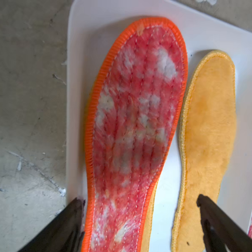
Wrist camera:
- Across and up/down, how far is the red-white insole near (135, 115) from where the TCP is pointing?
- Left by 0.007 metres / up by 0.044 metres
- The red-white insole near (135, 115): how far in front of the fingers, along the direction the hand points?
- Roughly 0.041 metres
